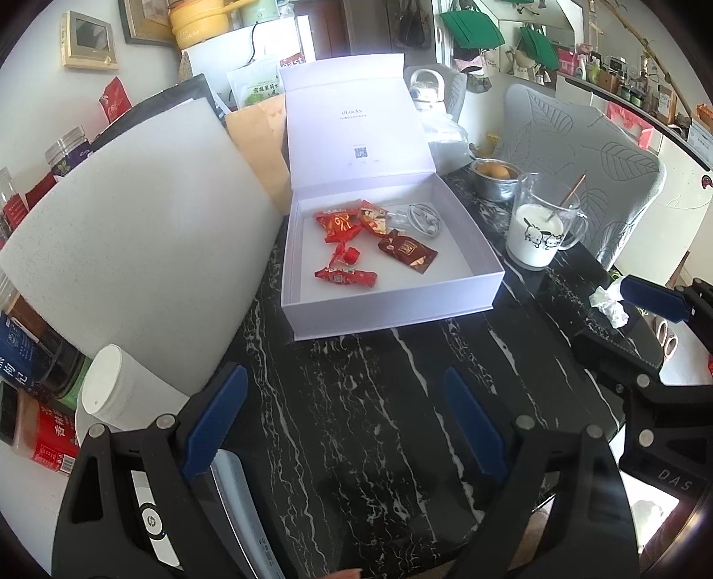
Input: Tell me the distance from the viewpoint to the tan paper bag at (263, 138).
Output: 34 centimetres
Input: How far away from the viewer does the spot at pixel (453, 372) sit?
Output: 10 centimetres
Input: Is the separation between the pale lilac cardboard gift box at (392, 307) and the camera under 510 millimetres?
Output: yes
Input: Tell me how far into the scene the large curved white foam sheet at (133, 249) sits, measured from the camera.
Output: 17 centimetres
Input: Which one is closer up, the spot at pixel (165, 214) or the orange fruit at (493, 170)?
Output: the spot at pixel (165, 214)
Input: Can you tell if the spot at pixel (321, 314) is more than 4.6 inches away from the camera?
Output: yes
